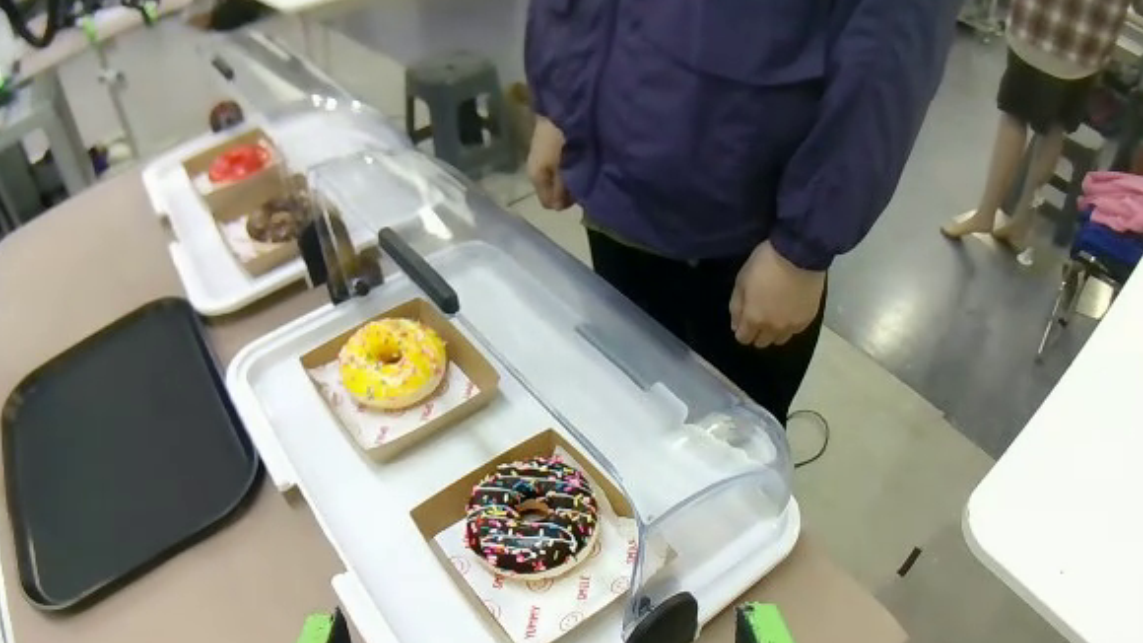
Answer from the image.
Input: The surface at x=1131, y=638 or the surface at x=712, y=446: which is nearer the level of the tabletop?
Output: surface at x=1131, y=638
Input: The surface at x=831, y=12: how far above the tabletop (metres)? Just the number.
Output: 0.288
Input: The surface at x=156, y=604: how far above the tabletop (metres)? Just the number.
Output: 0.000
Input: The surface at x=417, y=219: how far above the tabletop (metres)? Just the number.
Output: 0.187
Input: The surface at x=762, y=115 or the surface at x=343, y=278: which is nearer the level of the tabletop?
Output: surface at x=343, y=278
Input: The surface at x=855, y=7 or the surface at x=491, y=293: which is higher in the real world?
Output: surface at x=855, y=7
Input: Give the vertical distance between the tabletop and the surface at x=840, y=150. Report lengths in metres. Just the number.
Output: 0.170
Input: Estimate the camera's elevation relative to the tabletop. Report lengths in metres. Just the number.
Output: 0.459
